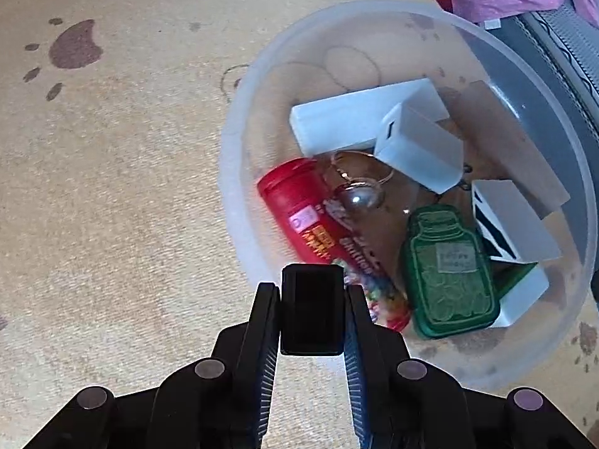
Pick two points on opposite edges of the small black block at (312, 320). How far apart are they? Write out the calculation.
Real size ≈ 2.8 cm
Endpoints: (311, 356), (314, 264)
Apparent size = √((314 - 311)² + (356 - 264)²) = 92 px
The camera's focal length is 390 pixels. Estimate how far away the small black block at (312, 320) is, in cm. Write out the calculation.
Depth = focal length × real size / apparent size = 390 × 2.8 / 92 = 11.9 cm
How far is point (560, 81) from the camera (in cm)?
86.0
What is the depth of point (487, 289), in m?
0.167
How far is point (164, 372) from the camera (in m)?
0.161
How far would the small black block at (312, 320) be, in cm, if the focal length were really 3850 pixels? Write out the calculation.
Depth = focal length × real size / apparent size = 3850 × 2.8 / 92 = 117.2 cm
